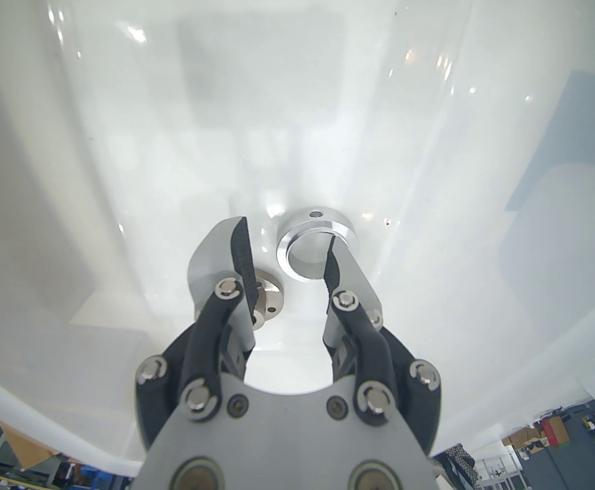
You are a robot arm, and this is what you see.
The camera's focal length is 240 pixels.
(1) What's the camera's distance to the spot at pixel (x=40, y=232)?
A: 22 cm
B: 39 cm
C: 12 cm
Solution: C
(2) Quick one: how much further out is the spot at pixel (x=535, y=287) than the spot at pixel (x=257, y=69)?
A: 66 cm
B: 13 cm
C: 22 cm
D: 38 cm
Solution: B
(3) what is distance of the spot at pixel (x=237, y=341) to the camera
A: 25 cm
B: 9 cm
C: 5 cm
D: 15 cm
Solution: B
